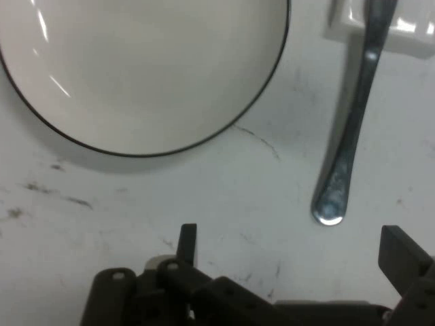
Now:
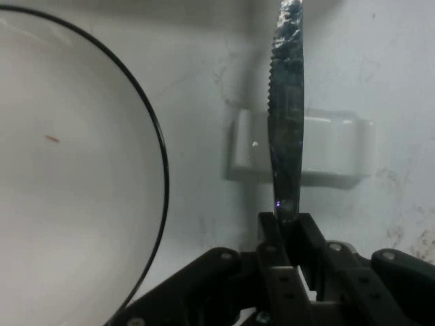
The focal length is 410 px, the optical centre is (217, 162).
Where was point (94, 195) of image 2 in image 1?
[215, 35]
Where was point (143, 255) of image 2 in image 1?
[253, 85]
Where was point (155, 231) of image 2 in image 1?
[266, 66]
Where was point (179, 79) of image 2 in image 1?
out of view
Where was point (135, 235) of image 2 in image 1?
[245, 72]
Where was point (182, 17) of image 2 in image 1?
out of view
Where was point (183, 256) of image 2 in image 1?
[279, 95]
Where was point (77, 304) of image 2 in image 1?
[195, 118]
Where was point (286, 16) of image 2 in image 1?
out of view
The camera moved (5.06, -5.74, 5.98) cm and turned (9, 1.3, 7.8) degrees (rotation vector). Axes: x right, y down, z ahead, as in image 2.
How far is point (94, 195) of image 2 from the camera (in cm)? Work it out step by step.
Same point in image 1: (215, 35)
Lens distortion: small
With the camera's turn undone = (215, 35) rotated by (-9, -1.3, -7.8) degrees = (194, 105)
Shift in x = 194 - 94 = 100 px
Pixels from centre = 194 - 217 = -23 px
Depth = (focal length · move right - pixels from centre · move ahead) / shift = (410 · 5.06 - (-23) · 5.98) / 100 = (2074.6 - (-137.54)) / 100 = 2212.14 / 100 = 22.1 cm
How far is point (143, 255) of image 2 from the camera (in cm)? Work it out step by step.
Same point in image 1: (253, 85)
Lens distortion: small
With the camera's turn undone = (253, 85) rotated by (-9, -1.3, -7.8) degrees = (237, 147)
Shift in y = 147 - 255 = -108 px
Pixels from centre = 147 - 162 = -15 px
Depth = (focal length · move down - pixels from centre · move ahead) / shift = (410 · (-5.74) - (-15) · 5.98) / (-108) = (-2353.4 - (-89.7)) / (-108) = -2263.7 / (-108) = 21.0 cm
